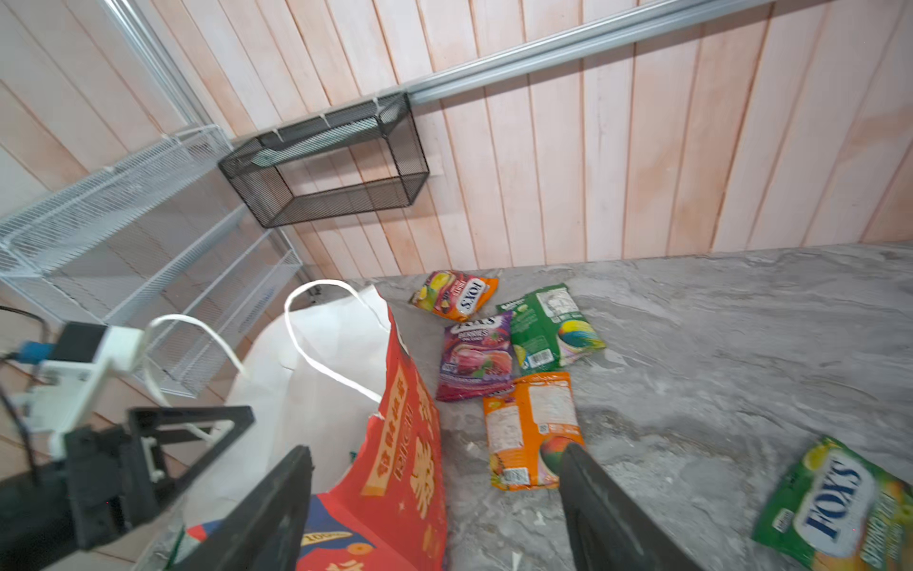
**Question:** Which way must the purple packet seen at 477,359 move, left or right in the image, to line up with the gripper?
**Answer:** left

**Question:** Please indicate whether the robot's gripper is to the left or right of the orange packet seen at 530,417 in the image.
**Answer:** left

